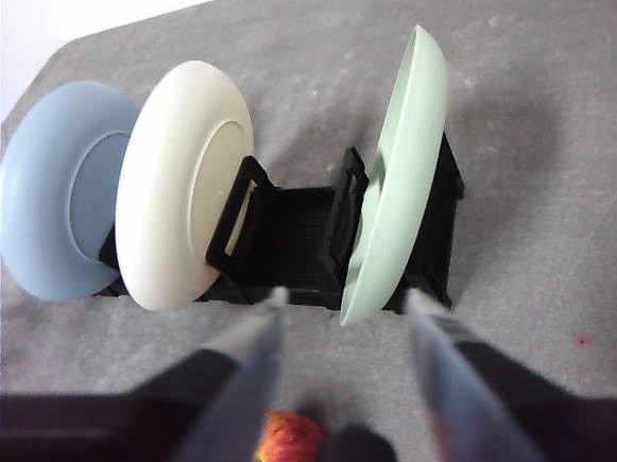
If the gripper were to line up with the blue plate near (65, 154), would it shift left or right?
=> Left.
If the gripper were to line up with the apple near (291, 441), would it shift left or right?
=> Left.
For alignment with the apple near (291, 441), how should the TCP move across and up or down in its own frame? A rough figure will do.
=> Left by 1 in; down by 6 in.
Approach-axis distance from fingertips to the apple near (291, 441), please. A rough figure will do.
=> 4 in.
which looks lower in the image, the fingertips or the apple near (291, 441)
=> The apple near (291, 441).
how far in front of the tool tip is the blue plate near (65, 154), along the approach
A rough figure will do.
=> 9 in.
